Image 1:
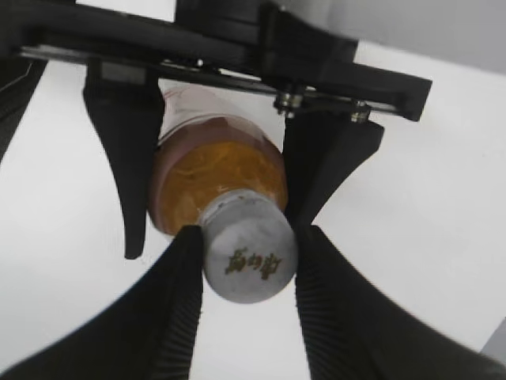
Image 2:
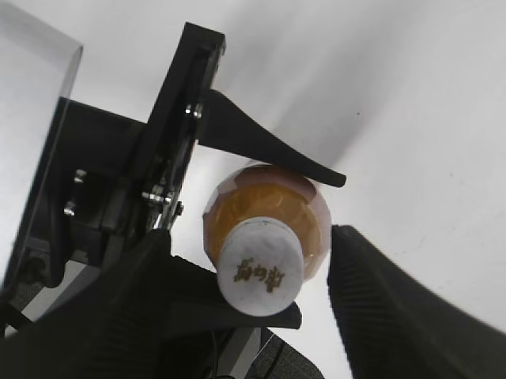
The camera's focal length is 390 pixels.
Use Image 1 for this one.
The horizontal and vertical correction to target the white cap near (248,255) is 0.1 cm left and 0.8 cm up.
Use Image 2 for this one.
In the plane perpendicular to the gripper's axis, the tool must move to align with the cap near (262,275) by 0.3 cm right and 0.8 cm down.
